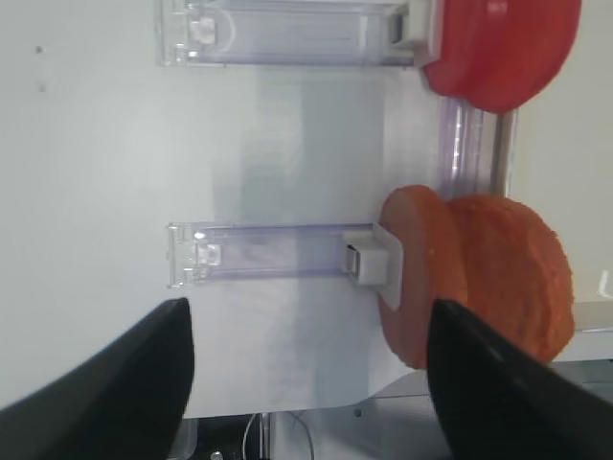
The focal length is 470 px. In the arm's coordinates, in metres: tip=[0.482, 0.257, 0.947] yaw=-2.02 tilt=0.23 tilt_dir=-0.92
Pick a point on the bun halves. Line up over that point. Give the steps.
Bun halves: at (479, 278)
Spot straight below the gripper: (277, 209)
Error right in the picture ≈ 0.103 m
Error up in the picture ≈ -0.029 m
Picture right, in the arm's axes = (cos(yaw), sin(yaw)) = (cos(-2.02), sin(-2.02)) = (-0.434, -0.901)
Picture up, in the arm's axes = (-sin(yaw), cos(yaw)) = (0.901, -0.434)
Move = error right * picture right + error up * picture up = 0.103 * (-0.434, -0.901) + (-0.029) * (0.901, -0.434) = (-0.071, -0.080) m
Target = tip + move = (0.482, 0.257) + (-0.071, -0.080) = (0.411, 0.177) m
Distance to move = sqrt((-0.071)^2 + (-0.080)^2) = 0.107 m
Lined up to begin with (within 0.02 m)? 0.107 >= 0.02, so no
